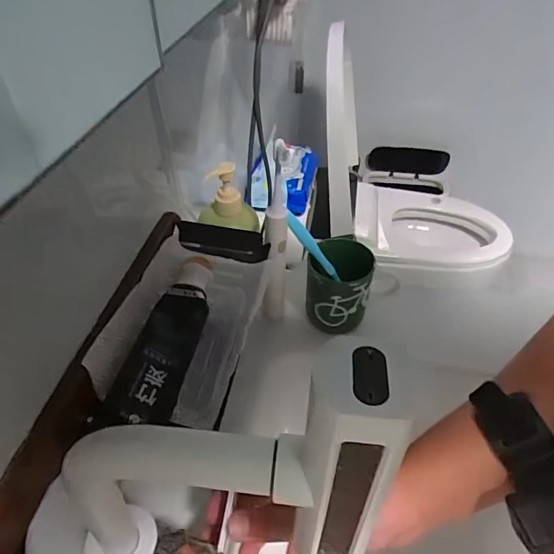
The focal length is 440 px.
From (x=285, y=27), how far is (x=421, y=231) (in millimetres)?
1094

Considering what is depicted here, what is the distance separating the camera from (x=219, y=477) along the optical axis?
0.19m

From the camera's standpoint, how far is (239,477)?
19.1 centimetres

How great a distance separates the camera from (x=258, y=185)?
83.7cm

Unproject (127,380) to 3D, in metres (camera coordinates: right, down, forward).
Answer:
(-0.120, 0.082, 0.353)

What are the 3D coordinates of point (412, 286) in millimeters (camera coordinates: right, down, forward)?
(396, 27, 1291)

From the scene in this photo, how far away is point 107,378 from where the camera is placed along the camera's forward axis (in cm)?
38.5

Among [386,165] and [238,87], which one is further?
[386,165]

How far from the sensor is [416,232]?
5.050 ft

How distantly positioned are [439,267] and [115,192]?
0.99 m

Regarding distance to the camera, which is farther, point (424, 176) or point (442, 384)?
point (424, 176)

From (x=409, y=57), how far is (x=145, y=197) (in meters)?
1.05

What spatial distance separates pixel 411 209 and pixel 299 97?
1.749 feet

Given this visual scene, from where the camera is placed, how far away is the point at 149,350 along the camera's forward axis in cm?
37.1

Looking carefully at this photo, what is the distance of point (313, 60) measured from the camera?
1331 mm

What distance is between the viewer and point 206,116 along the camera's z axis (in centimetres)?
72.4

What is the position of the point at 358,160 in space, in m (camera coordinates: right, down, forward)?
(0.296, -0.423, 1.613)

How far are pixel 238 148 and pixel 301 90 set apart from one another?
0.77m

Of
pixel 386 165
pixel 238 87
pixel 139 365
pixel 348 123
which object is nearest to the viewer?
pixel 139 365

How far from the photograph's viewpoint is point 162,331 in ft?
1.28

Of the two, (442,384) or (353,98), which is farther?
(353,98)

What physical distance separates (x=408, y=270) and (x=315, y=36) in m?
0.70

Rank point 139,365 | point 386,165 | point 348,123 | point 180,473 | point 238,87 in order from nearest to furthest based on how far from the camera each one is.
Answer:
point 180,473
point 139,365
point 238,87
point 348,123
point 386,165
